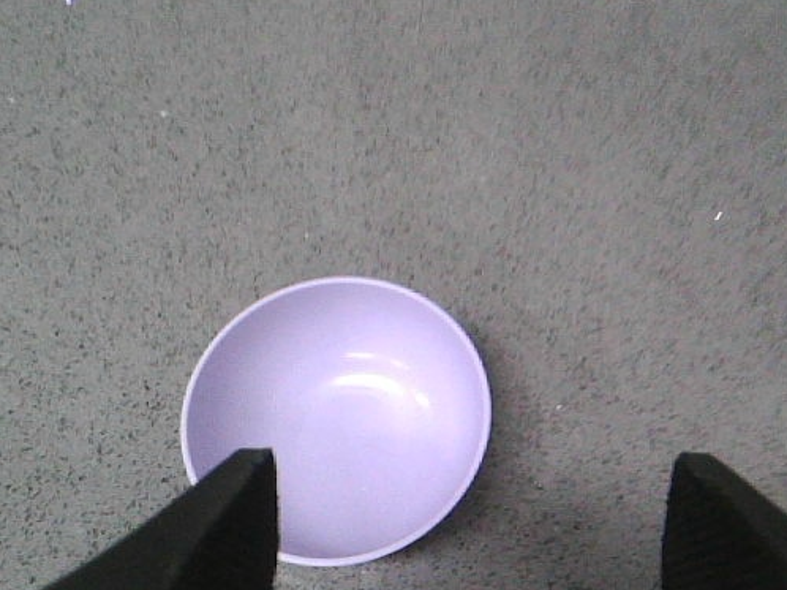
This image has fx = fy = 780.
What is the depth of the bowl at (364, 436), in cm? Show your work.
True span ≈ 13.5 cm
Edge pixels: (231, 321), (450, 510)
Span in pixels = sqrt((450 - 231)^2 + (510 - 321)^2) = 289 px
Distance = focal length * true span / span in pixels = 780 * 13.5 / 289 = 36.4 cm
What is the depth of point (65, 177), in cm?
46.7
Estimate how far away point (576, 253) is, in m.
0.46
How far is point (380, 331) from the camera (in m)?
0.40
